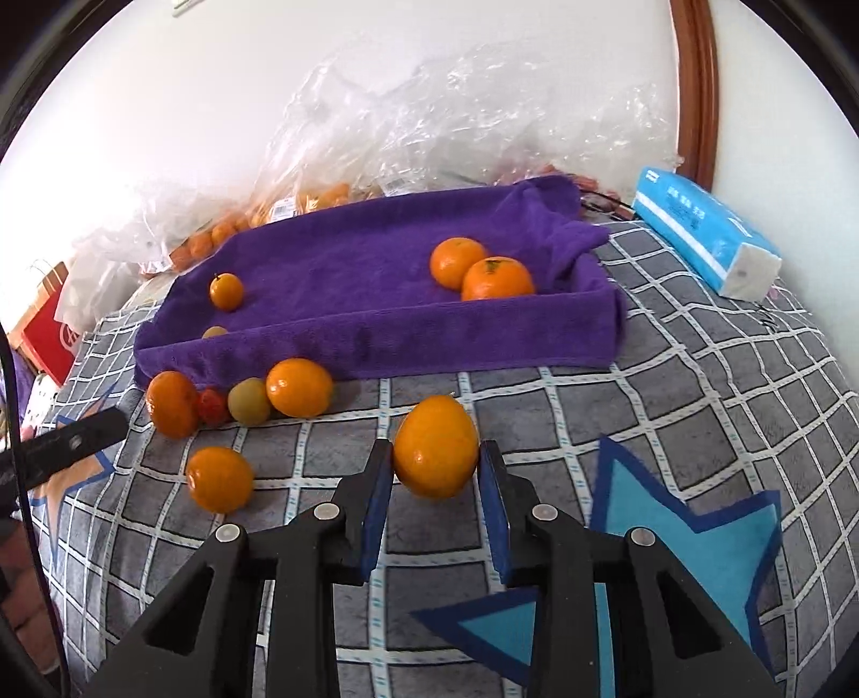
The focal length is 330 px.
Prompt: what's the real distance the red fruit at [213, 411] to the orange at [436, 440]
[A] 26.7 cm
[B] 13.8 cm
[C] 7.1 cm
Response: B

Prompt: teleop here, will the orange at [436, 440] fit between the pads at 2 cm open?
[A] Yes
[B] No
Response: B

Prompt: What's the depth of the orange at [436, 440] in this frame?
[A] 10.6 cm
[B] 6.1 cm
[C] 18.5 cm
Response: A

